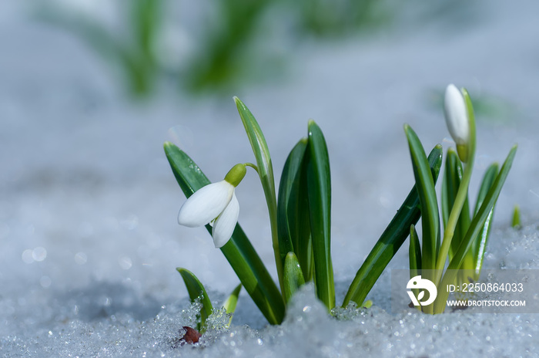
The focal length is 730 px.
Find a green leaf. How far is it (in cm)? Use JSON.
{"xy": [263, 175], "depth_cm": 25.8}
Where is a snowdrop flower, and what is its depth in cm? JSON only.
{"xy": [215, 207], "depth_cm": 24.1}
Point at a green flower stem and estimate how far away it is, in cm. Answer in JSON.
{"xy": [459, 193], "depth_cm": 25.1}
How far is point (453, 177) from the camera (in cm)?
28.2
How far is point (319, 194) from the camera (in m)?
0.253
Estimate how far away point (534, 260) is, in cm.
28.3
